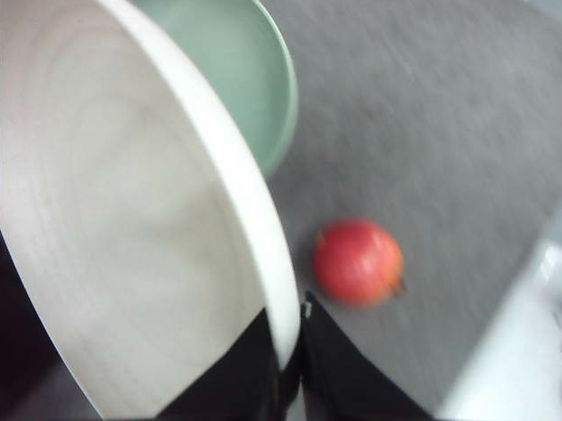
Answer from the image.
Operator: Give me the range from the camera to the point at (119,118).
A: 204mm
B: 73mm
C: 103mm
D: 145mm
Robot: D
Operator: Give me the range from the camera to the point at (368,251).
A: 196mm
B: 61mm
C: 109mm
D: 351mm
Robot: D
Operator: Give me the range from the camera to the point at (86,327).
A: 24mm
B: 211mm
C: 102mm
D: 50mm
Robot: B
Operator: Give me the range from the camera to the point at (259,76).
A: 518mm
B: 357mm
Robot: B
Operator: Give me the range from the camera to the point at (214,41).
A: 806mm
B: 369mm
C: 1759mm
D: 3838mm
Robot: B
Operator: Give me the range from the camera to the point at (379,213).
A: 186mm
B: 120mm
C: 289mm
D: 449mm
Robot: D
